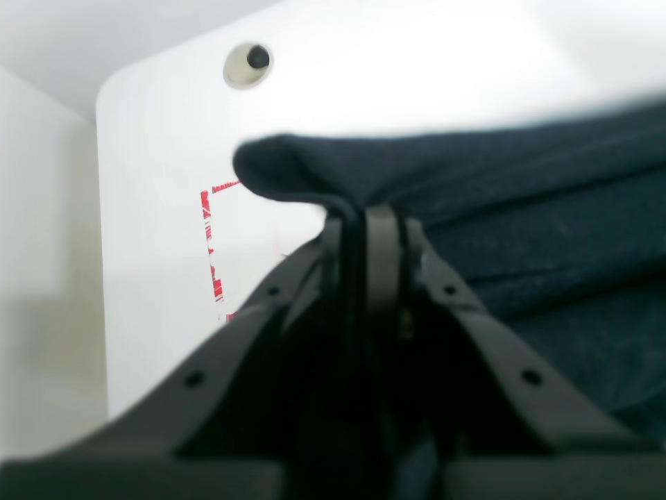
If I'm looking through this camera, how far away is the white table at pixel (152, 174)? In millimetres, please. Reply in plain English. The picture puts the white table at pixel (152, 174) at a depth of 505 millimeters.
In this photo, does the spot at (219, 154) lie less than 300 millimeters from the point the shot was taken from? no
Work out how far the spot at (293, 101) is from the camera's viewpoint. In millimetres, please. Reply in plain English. Measured from the camera, the spot at (293, 101) is 453 millimeters away.
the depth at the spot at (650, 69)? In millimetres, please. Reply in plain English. From the viewpoint of this photo, the spot at (650, 69) is 312 millimeters away.
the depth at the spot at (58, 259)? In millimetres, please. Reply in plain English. The distance from the camera to the spot at (58, 259) comes out to 589 millimeters.
